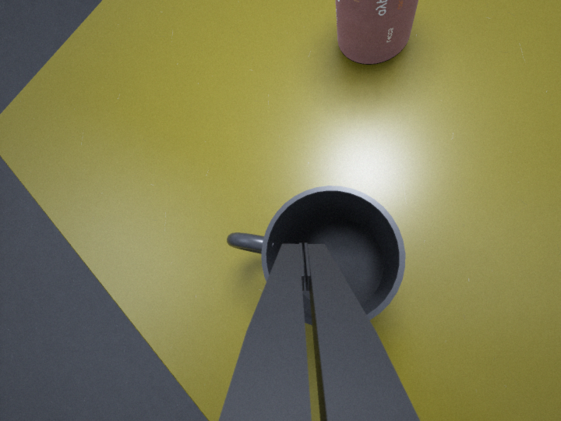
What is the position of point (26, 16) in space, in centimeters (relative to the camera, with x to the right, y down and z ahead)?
(-122.0, -92.9, 141.9)

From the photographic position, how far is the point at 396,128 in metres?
0.258

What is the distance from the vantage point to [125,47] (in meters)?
0.357

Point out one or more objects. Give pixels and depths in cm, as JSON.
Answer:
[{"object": "mug", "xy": [346, 238], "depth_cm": 24.3}]

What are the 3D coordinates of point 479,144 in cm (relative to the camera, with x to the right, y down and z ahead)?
(16.1, -5.3, 24.0)

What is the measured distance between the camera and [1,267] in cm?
109.9

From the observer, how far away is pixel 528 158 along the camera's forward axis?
229 mm

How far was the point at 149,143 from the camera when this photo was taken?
315mm

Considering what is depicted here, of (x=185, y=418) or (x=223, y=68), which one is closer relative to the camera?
(x=223, y=68)

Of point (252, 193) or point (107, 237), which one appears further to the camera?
point (107, 237)

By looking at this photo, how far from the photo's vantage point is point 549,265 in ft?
0.690

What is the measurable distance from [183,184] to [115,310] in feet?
2.828

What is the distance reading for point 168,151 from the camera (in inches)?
12.10

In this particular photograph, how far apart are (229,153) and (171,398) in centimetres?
85.8

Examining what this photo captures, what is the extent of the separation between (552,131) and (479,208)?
8.3 centimetres

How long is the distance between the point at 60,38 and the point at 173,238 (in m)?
1.581

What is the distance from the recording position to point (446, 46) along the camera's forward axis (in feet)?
0.872

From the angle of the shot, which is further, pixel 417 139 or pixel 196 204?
pixel 196 204
